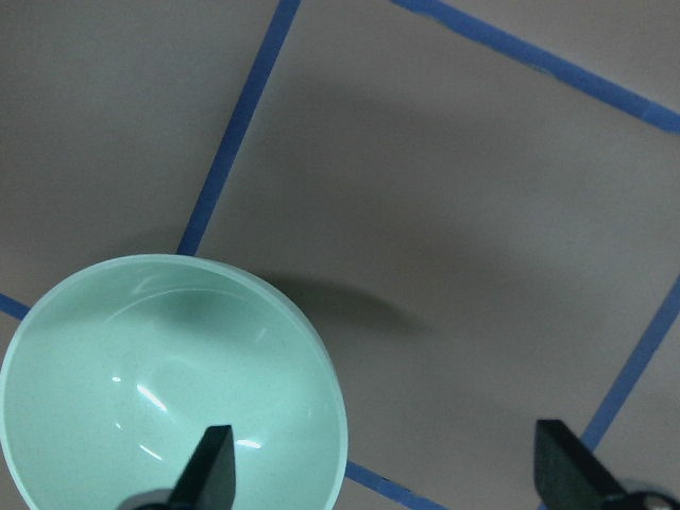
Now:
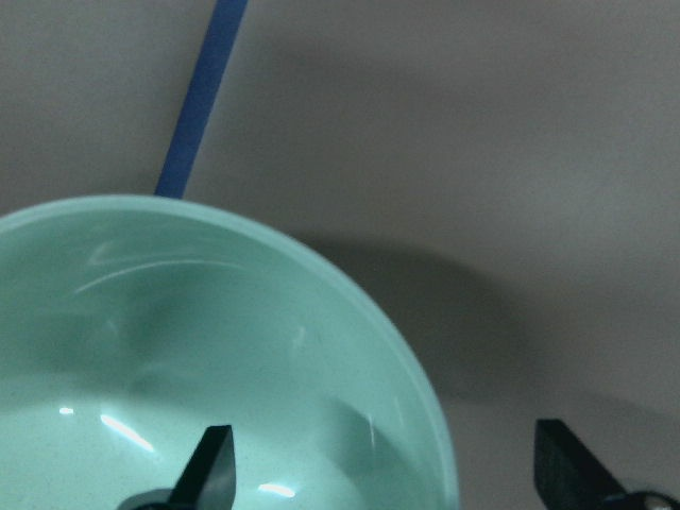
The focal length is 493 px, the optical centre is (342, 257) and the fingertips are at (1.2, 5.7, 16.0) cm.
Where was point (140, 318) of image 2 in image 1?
[165, 324]
